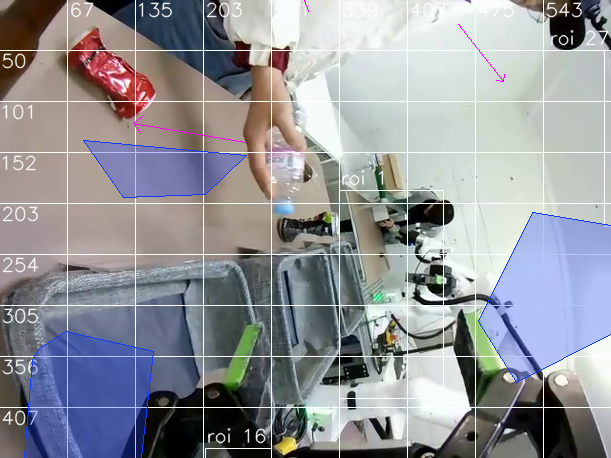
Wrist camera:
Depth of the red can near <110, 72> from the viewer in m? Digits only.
0.32
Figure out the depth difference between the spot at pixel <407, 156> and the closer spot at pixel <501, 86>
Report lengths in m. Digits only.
0.71
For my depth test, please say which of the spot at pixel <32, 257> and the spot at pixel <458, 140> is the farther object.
spot at pixel <458, 140>
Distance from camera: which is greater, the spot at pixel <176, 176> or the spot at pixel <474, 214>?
spot at pixel <474, 214>
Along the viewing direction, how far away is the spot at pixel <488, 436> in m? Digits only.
0.06
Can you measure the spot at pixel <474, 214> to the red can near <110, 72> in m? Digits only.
3.50
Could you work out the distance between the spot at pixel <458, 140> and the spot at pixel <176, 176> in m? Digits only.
3.52
